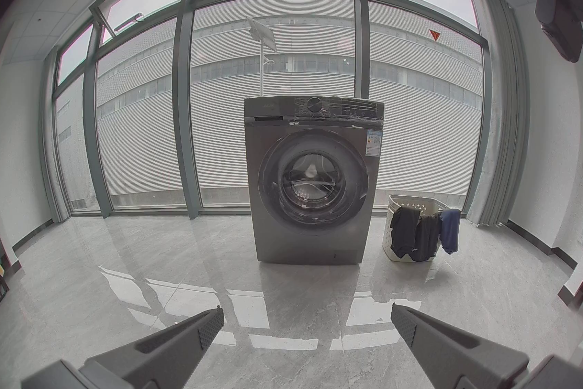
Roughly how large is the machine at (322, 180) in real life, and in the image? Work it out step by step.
True size ≈ 57.6 cm
Opposite edges: (248, 179), (376, 182)
Apparent size = √((376 − 248)² + (182 − 179)²) = 128 px
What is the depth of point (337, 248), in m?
0.921
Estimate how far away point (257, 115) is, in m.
0.645
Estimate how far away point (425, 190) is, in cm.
159.1
